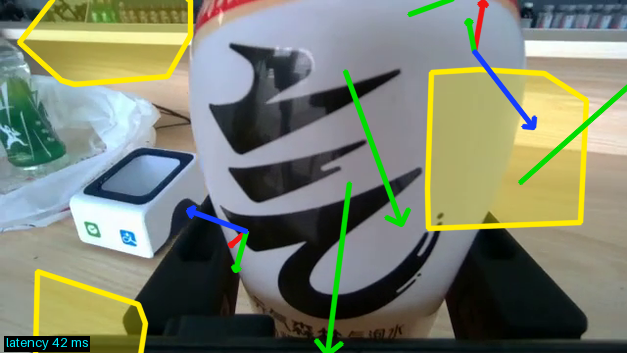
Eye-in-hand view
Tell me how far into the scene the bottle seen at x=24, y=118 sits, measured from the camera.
45.0 cm

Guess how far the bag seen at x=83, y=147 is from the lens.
53.4 cm

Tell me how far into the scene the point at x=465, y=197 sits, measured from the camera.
6.6 cm

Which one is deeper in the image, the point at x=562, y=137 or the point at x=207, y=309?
the point at x=562, y=137

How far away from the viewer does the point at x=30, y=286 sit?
30.3 cm

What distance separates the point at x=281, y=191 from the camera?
6.2 cm

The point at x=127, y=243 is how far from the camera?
31.2 cm

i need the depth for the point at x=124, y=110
54.3 cm

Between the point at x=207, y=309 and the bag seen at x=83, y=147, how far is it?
58.9 cm

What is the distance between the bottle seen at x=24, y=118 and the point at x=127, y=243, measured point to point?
29.8 cm

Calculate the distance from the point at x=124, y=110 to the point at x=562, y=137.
70.0 cm

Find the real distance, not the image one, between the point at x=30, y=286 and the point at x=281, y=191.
36.6 cm

